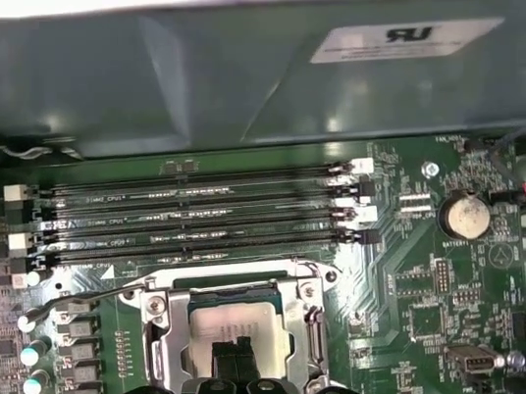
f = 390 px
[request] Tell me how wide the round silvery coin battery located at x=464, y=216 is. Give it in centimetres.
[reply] About 2.3 cm
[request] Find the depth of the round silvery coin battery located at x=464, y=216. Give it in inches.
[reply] About 7.1 in
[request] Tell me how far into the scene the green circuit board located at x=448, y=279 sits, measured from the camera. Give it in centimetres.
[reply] About 18.5 cm
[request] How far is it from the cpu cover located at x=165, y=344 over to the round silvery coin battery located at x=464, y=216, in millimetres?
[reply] About 149 mm
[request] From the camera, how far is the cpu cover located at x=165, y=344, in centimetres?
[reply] About 16.8 cm
